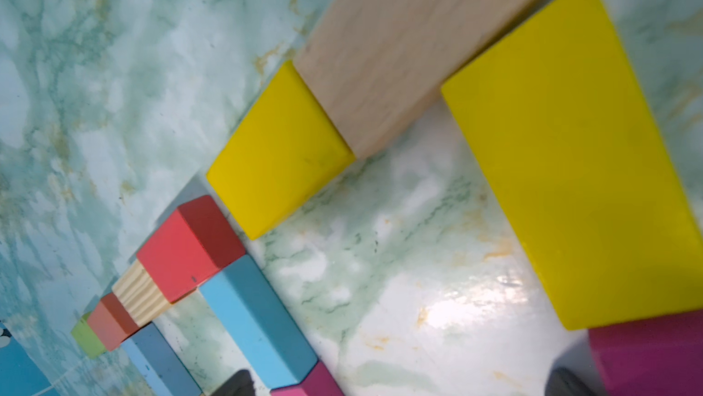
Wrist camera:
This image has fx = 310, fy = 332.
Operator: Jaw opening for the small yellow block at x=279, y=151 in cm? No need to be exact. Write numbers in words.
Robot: three centimetres
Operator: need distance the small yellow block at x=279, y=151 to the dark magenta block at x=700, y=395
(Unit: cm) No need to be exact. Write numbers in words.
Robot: eleven centimetres
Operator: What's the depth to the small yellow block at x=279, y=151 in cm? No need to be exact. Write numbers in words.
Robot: nine centimetres
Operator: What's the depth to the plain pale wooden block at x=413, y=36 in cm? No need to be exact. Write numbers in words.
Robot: seven centimetres
